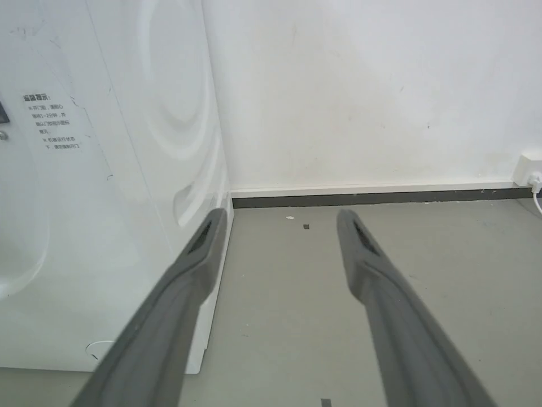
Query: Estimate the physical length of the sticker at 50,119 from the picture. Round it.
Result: 0.05 m
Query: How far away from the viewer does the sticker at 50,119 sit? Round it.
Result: 0.22 m
